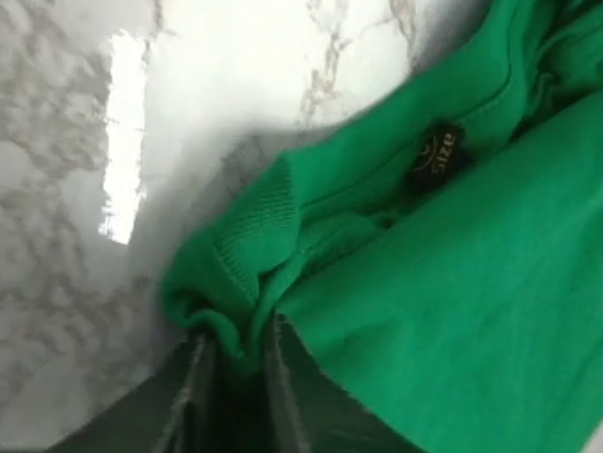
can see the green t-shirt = YES
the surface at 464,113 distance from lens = 0.185 m
